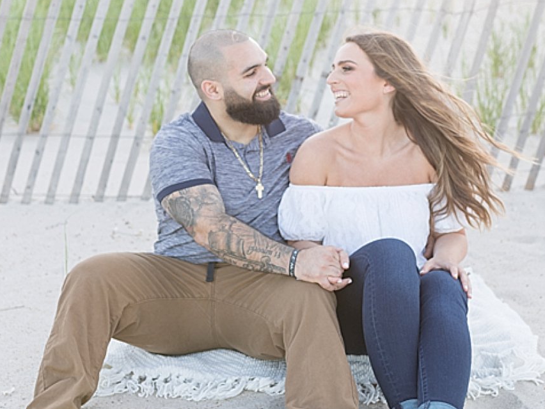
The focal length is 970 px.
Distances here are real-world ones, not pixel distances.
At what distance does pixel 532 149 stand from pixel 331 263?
3688 millimetres

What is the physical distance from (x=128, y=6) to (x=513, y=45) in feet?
9.06

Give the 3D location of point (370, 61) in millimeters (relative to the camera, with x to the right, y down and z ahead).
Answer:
(292, -426, 2889)

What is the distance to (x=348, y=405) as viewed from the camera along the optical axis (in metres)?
2.51

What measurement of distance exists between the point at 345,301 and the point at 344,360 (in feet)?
0.78

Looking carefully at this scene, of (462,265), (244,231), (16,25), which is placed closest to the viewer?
(244,231)

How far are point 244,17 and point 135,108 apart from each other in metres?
1.66

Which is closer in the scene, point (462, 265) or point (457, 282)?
point (457, 282)

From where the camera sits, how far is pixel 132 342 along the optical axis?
287 centimetres

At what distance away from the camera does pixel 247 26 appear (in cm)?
509

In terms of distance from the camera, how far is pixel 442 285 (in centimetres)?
265

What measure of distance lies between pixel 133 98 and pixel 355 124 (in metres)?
3.51

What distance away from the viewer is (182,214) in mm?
2722

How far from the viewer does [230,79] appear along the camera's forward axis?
112 inches

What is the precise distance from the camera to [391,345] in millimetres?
2552

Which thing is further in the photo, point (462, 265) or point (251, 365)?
point (462, 265)

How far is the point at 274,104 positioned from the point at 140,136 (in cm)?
212

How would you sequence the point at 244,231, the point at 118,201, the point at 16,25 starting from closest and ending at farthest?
the point at 244,231, the point at 118,201, the point at 16,25

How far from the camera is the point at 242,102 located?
2842 millimetres

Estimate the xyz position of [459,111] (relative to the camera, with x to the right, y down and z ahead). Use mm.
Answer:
(577, -288, 2993)

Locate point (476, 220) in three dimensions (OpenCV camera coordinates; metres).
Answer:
(0.64, 0.05, 3.02)

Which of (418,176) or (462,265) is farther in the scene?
(462,265)

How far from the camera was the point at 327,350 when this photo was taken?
2527mm
